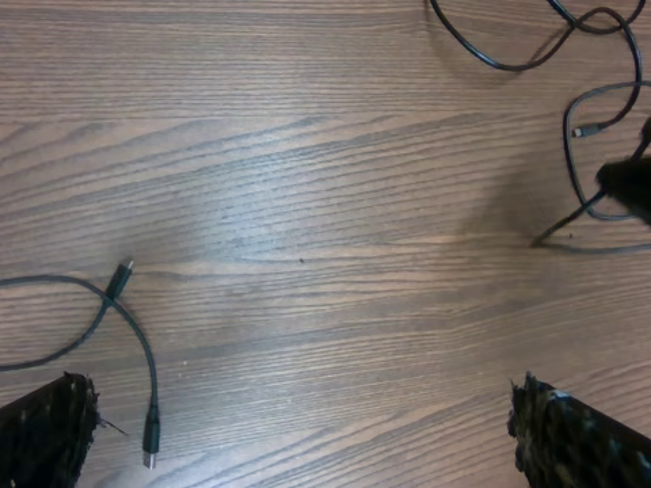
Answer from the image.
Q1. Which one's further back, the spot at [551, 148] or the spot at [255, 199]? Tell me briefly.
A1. The spot at [551, 148] is further away.

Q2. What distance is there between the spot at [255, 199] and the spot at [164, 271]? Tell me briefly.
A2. It's about 3.9 in.

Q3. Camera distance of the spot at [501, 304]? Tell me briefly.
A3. About 17.9 in from the camera.

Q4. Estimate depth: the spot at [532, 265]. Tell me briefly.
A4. 18.4 in or so.

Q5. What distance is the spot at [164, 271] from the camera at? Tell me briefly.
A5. Maybe 14.3 in.

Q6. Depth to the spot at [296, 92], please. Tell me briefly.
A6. 15.6 in or so.

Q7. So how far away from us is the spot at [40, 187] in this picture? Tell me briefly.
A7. Somewhere near 13.2 in.

